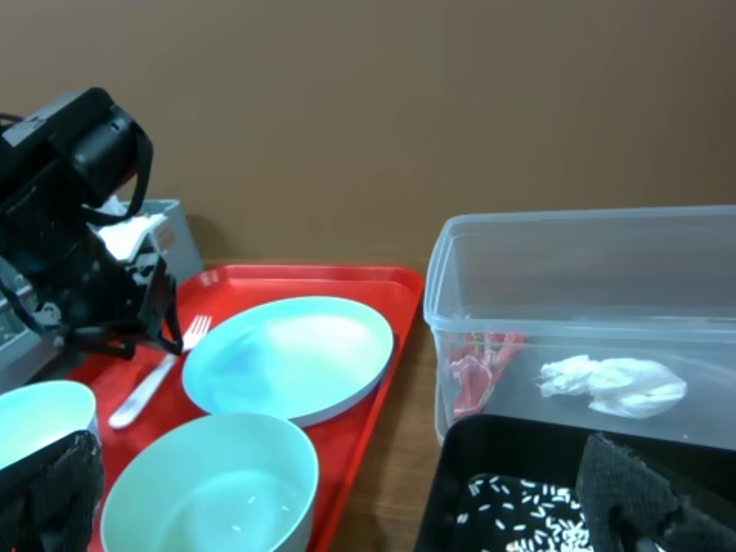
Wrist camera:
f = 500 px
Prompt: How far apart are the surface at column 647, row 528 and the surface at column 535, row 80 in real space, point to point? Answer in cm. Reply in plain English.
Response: That's roughly 50.2 cm.

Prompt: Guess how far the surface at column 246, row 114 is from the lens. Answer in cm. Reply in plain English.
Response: I'd say 59.0 cm.

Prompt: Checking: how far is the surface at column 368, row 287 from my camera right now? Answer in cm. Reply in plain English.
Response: Looks like 56.2 cm.

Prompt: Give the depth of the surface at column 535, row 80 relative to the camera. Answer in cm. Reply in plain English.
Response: It's about 50.4 cm away.

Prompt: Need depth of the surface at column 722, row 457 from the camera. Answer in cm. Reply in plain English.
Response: The camera is 26.6 cm from the surface at column 722, row 457.

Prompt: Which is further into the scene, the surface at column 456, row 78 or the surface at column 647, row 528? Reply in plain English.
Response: Looks like the surface at column 456, row 78.

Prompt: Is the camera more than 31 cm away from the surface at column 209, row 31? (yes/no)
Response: Yes.

